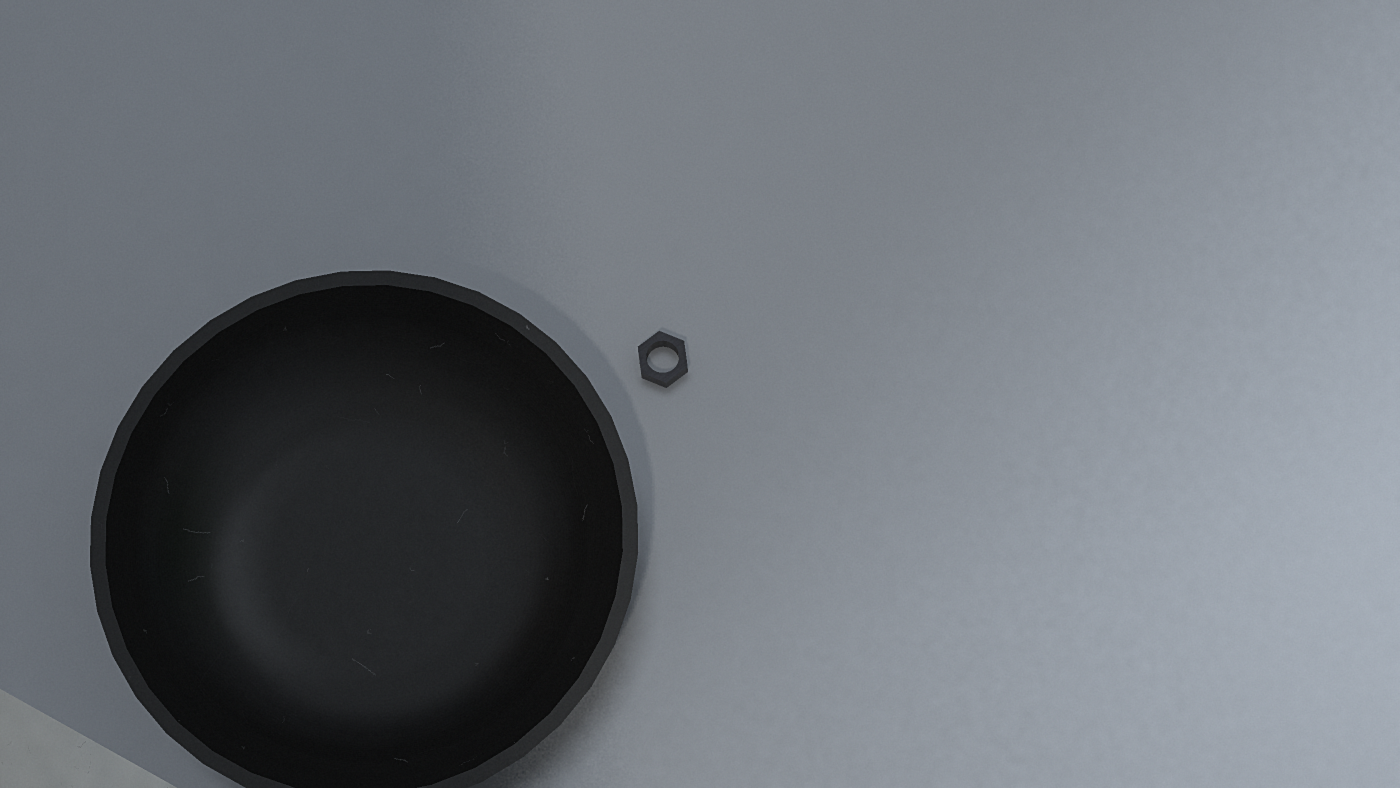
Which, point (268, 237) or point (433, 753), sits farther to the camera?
point (268, 237)

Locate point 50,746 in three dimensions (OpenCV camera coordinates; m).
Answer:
(-0.079, 0.043, 0.362)

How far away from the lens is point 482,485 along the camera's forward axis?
0.605 metres

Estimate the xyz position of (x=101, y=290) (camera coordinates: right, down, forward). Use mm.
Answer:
(-124, -22, 618)

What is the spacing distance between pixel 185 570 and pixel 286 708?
0.034 metres

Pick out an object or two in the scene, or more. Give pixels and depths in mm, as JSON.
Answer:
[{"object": "nut", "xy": [662, 342], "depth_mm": 612}]

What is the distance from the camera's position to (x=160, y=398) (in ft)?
1.920

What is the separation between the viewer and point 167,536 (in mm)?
592

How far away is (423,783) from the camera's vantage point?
0.568m

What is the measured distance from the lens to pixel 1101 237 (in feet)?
2.036

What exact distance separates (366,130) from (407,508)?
0.083 metres

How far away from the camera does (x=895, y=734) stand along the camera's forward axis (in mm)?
597

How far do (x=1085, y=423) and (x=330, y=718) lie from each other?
165 mm

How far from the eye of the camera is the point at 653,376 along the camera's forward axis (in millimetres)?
609

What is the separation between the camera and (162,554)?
591 mm

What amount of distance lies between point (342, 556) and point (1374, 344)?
21.7 cm
